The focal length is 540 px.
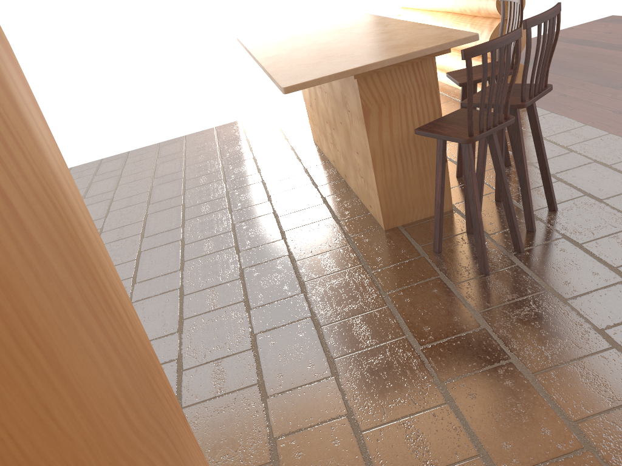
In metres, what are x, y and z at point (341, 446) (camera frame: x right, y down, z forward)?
(0.13, 0.93, 2.33)

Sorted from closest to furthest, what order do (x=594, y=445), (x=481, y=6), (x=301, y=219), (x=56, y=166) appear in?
(x=56, y=166) < (x=594, y=445) < (x=301, y=219) < (x=481, y=6)

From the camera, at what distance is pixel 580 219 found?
347cm

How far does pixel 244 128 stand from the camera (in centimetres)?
730

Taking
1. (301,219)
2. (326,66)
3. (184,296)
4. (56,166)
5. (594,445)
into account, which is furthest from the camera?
(301,219)

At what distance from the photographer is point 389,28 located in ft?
13.2

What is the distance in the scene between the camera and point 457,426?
229 centimetres

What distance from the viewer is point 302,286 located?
139 inches

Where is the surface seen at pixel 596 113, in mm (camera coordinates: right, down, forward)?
(2644, -1110, 4984)

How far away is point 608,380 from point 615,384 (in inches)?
1.3

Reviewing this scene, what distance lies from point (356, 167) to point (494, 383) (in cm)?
221

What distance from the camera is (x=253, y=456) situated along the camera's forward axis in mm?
2393

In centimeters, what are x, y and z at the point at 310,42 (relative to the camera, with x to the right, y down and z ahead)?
(0, -151, 427)

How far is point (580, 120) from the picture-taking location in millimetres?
4921

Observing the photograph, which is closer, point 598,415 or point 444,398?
point 598,415

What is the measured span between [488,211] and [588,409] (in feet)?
6.07

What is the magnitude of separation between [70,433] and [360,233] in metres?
3.42

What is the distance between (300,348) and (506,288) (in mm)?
1203

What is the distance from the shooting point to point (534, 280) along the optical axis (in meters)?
3.04

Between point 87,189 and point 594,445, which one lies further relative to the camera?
point 87,189

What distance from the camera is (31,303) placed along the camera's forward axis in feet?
1.93

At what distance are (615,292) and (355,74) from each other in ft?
5.97

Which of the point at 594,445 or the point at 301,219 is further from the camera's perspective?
the point at 301,219
